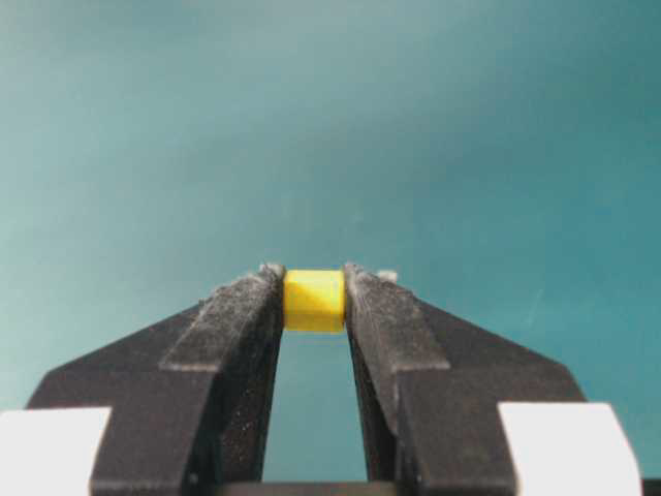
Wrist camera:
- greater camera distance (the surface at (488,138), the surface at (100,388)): surface at (488,138)
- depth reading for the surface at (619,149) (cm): 25.9
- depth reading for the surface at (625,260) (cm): 24.7
